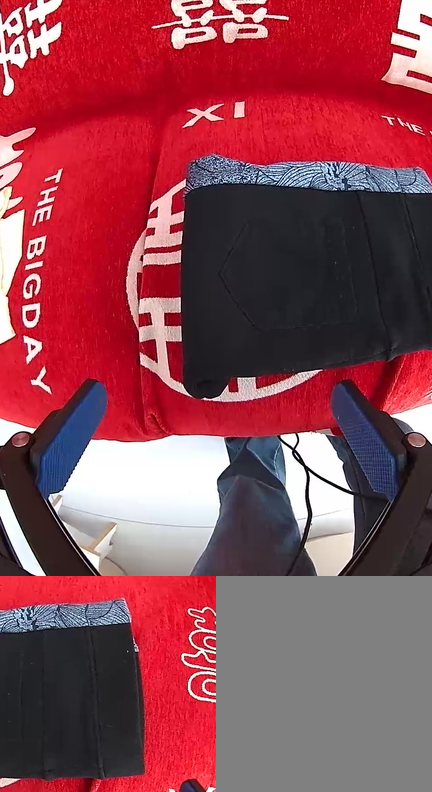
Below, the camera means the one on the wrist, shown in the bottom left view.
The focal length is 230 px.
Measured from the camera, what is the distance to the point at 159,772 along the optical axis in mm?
281

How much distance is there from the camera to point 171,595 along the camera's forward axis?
35.4 cm

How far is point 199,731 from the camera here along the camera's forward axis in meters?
0.29

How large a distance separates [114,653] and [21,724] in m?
0.12

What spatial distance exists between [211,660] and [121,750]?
8.29 inches

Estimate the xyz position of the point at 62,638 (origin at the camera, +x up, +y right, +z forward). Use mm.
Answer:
(49, -48, 238)

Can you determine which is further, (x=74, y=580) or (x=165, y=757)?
(x=74, y=580)

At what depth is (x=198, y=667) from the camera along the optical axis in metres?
0.31

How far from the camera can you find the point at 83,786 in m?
0.27

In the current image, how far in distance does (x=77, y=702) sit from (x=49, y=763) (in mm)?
65

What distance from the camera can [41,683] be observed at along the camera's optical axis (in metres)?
0.23

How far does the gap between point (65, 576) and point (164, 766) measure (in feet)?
1.09

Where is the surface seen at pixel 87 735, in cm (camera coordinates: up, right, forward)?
(-4.8, -1.9, 21.0)

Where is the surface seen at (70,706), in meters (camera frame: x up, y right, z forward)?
(-0.022, -0.036, 0.221)

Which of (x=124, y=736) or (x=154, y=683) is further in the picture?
(x=154, y=683)

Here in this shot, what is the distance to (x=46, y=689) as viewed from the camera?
0.23 m

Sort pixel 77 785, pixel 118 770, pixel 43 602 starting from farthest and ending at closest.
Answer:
pixel 43 602, pixel 77 785, pixel 118 770

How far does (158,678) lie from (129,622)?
0.326 feet

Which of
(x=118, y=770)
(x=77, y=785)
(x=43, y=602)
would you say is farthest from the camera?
(x=43, y=602)

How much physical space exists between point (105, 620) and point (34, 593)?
176mm

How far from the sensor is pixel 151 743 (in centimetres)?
28.3

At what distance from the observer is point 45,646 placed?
0.24 metres

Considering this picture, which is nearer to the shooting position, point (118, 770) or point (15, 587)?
point (118, 770)
